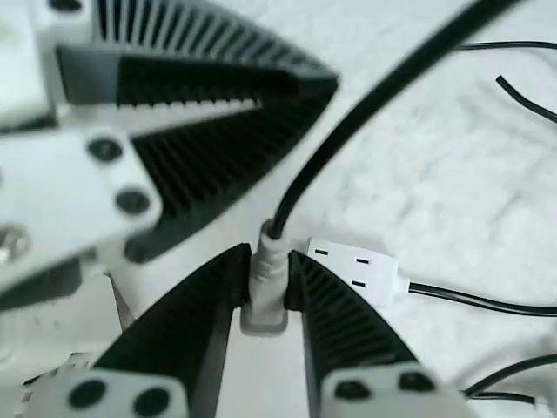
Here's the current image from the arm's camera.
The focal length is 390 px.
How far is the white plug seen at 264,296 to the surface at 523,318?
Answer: about 15.6 centimetres
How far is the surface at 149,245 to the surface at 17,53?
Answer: about 3.7 centimetres
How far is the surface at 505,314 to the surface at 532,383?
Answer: about 3.4 centimetres
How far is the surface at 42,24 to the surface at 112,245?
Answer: about 3.9 centimetres
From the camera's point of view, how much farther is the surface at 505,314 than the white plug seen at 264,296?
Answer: about 8.2 centimetres
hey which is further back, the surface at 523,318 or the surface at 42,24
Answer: the surface at 523,318
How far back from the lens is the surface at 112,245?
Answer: about 6.4 centimetres
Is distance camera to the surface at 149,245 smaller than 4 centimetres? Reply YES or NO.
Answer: NO
